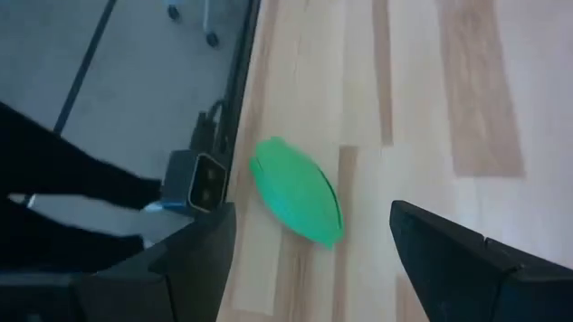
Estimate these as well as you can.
[request] How far is the spot at pixel (201, 176) located from the spot at pixel (107, 118)?
A. 819 mm
B. 1617 mm
[reply] B
[request] How far does the camera sit from the spot at pixel (201, 176)?
A. 59 mm
B. 221 mm
C. 114 mm
[reply] B
[request] Tell me: the spot at pixel (547, 232) or the spot at pixel (107, 118), which is nearer the camera?
A. the spot at pixel (547, 232)
B. the spot at pixel (107, 118)
[reply] A
[request] From the camera, how far is the spot at pixel (248, 193)?
A. 257 mm
B. 580 mm
C. 386 mm
[reply] A
[request] What depth does the camera see the spot at pixel (198, 186) at?
A. 438 mm
B. 55 mm
C. 109 mm
D. 219 mm
[reply] D
[request] Quick one: the spot at pixel (59, 59) or the spot at pixel (203, 175), which is farther out from the camera?
A. the spot at pixel (203, 175)
B. the spot at pixel (59, 59)
[reply] B
[request] distance from the spot at pixel (547, 232) to the spot at pixel (248, 193)?
A. 217 mm
B. 426 mm
[reply] A
